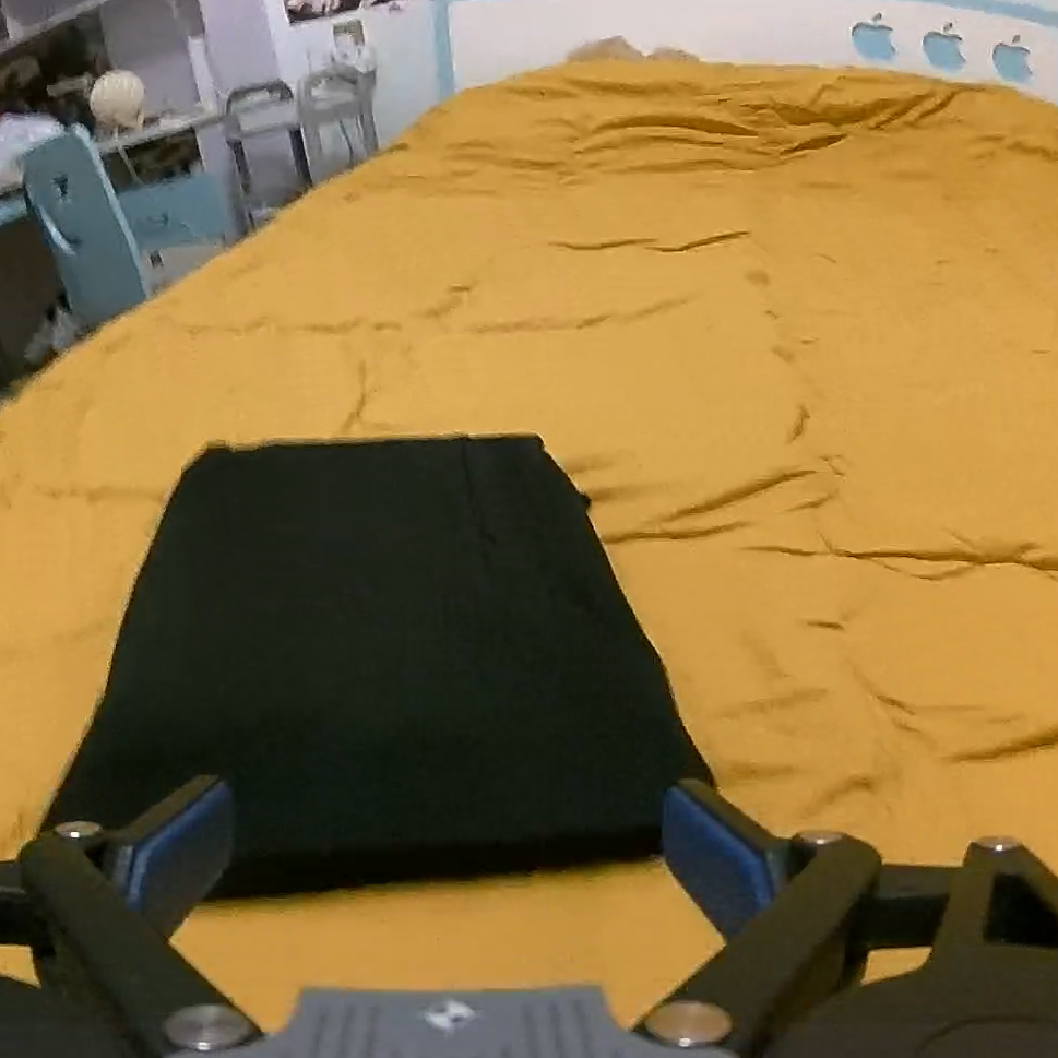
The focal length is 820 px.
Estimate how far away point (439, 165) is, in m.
1.365
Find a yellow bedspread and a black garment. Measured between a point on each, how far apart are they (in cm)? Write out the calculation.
Yellow bedspread: pixel (966, 509), depth ≈ 43.1 cm
Black garment: pixel (403, 646), depth ≈ 39.8 cm
Difference in the image plane ≈ 35.1 cm
Depth difference = 43.1 - 39.8 = 3.3 cm
Straight-line distance = √(difference in the image plane² + depth difference²) = √(35.1² + 3.3²) = 35.3 cm
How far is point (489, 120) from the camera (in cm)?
142.2
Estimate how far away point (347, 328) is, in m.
0.798
